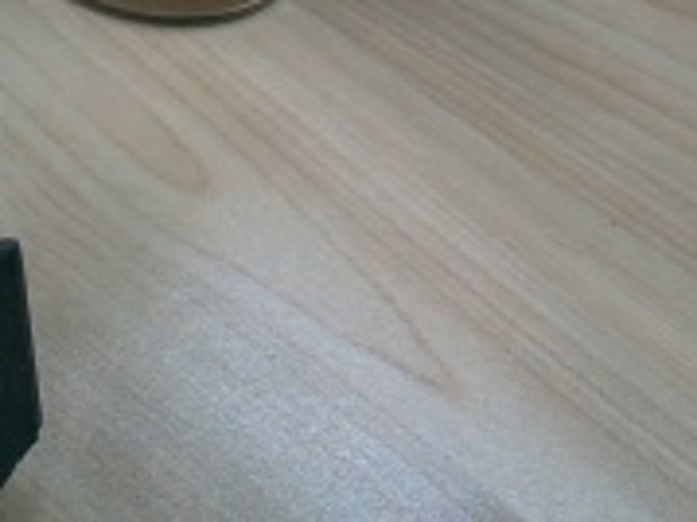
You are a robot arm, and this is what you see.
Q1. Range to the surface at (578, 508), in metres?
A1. The depth is 0.113 metres.

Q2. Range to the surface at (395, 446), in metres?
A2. The depth is 0.110 metres.

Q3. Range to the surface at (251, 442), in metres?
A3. The depth is 0.105 metres.

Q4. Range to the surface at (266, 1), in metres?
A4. The depth is 0.151 metres.

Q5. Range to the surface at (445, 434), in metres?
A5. The depth is 0.113 metres.

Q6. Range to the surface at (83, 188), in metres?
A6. The depth is 0.119 metres.

